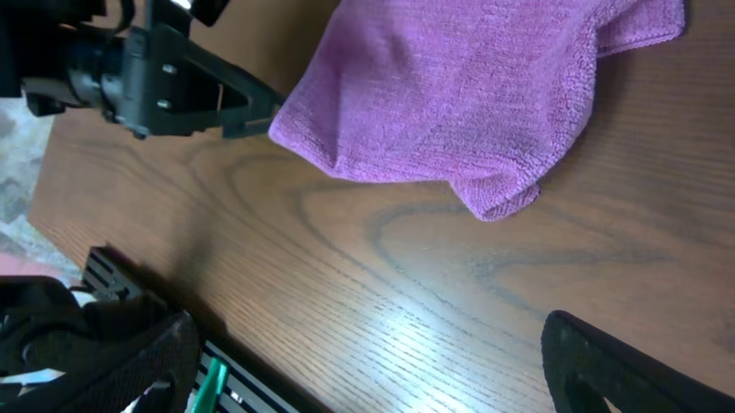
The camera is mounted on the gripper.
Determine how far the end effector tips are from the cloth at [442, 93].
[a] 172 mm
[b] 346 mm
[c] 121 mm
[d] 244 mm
[d]
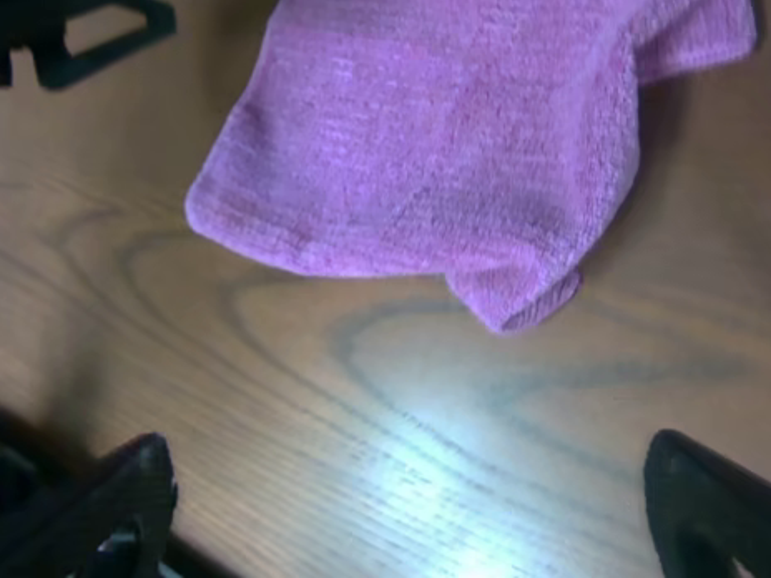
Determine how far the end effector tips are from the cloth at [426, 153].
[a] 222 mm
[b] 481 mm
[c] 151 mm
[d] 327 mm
[a]
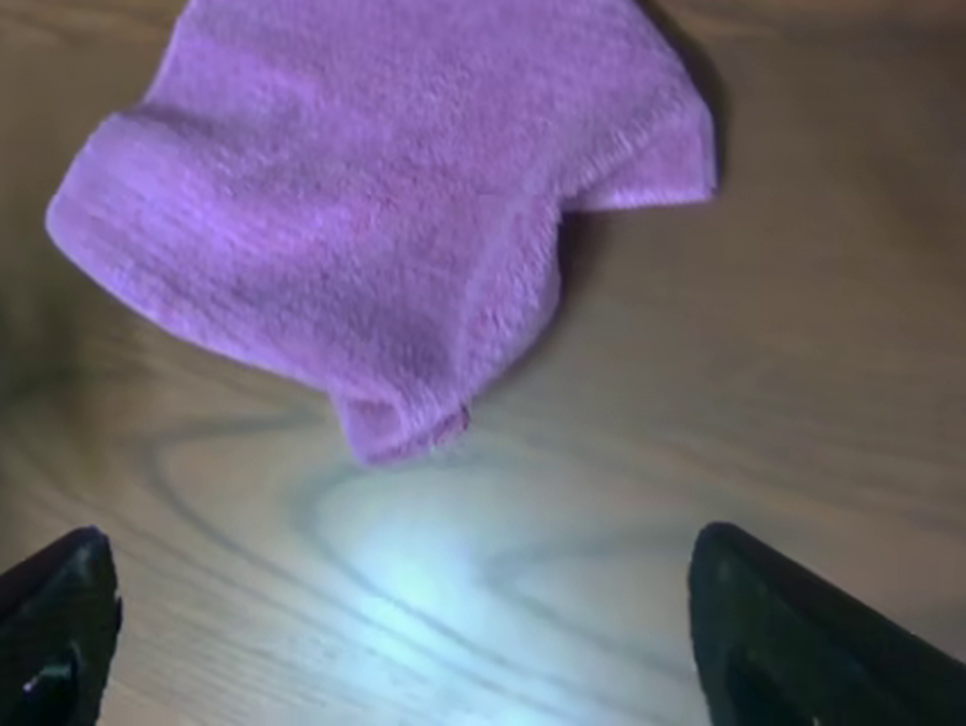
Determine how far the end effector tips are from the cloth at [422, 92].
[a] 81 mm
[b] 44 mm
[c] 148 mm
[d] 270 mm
[d]
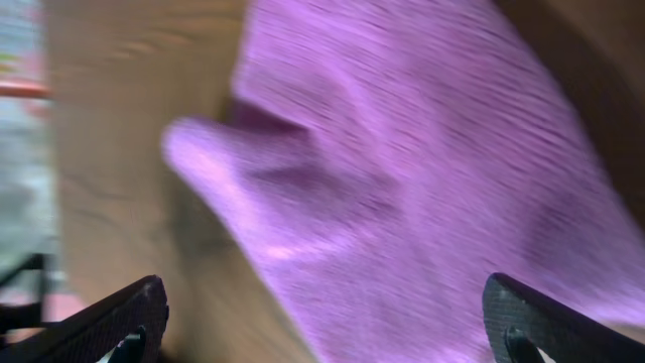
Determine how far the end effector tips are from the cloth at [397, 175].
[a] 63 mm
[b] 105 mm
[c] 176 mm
[b]
